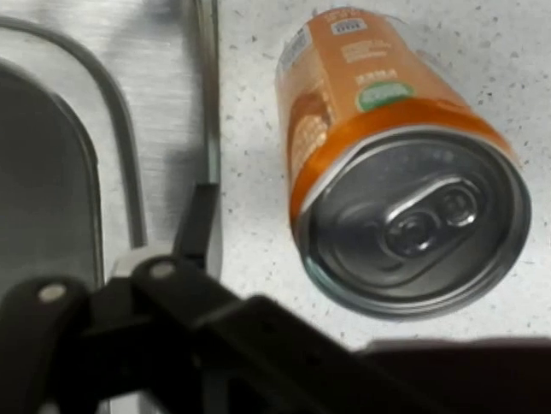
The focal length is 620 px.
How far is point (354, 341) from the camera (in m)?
0.296
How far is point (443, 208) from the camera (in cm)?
14.5
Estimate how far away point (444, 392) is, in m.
0.085
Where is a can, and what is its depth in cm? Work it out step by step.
Pixel: (407, 188)
Endpoints: (287, 171), (511, 149)
Apparent size = sqrt((511 - 287)^2 + (171 - 149)^2) = 225 px
True size ≈ 5.1 cm
Depth = focal length * true size / apparent size = 620 * 5.1 / 225 = 14.1 cm
